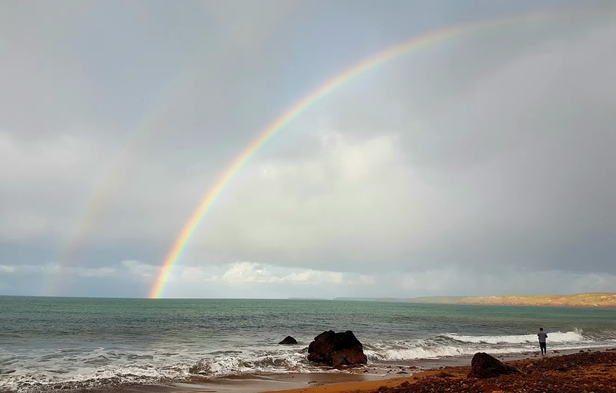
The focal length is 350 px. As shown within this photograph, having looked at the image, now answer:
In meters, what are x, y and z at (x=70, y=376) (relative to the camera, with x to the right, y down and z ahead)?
(-13.39, 10.15, 19.83)

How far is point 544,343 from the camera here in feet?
99.1

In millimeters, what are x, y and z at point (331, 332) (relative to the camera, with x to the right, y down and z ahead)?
(1837, 10468, 27062)

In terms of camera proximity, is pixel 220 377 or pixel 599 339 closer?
pixel 220 377

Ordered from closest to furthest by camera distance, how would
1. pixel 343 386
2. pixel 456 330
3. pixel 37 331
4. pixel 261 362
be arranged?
pixel 343 386 < pixel 261 362 < pixel 37 331 < pixel 456 330

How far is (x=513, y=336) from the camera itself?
4362 cm

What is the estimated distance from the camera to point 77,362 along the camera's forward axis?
23.8 m

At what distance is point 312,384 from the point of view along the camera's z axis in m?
18.2

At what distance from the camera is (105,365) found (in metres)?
23.0

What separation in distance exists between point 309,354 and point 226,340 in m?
13.6

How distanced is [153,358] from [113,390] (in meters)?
8.36

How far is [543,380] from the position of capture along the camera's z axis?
45.9ft

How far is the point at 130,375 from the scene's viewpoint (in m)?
20.2

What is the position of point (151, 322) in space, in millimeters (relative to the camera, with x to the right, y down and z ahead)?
(-26362, 21300, 59094)

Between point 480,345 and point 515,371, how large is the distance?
73.2 ft

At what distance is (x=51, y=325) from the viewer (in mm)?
52312

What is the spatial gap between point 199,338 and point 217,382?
20816 mm

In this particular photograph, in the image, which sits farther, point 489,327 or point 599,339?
point 489,327

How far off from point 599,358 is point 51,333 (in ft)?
175

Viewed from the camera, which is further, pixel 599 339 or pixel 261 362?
pixel 599 339

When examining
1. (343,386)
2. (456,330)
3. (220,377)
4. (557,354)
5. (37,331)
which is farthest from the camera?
(456,330)

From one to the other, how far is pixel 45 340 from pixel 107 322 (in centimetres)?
2479

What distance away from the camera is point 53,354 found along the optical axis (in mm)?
26578
